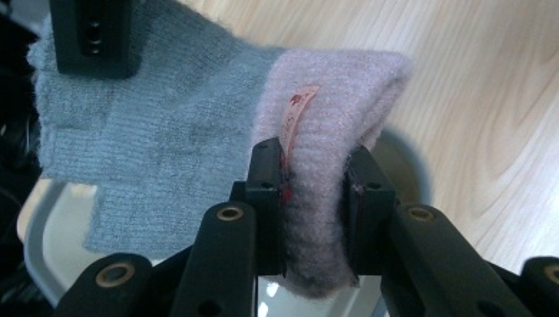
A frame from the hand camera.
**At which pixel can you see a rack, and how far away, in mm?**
This photo doesn't show any rack.

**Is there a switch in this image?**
nope

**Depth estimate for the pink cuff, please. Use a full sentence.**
In this image, the depth of the pink cuff is roughly 110 mm.

